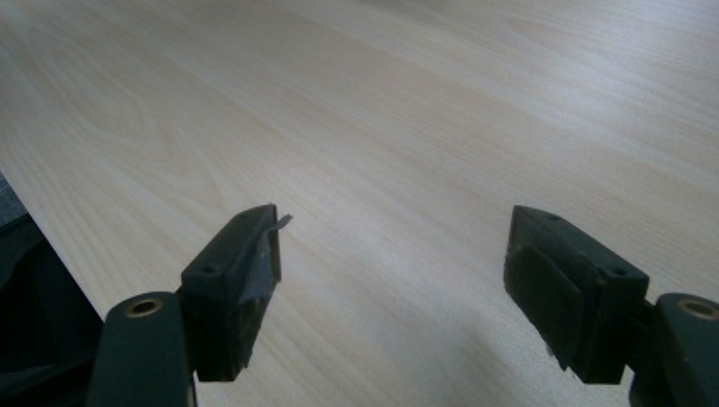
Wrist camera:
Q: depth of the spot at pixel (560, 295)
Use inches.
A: Around 3.0 in
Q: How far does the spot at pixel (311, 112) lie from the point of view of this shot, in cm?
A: Around 19.7 cm
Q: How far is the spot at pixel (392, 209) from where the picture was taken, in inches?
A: Around 6.3 in
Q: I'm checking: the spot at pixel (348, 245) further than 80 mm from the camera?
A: Yes
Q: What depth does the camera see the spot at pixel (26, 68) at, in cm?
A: Around 24.8 cm
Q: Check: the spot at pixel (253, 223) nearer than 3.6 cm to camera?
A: No
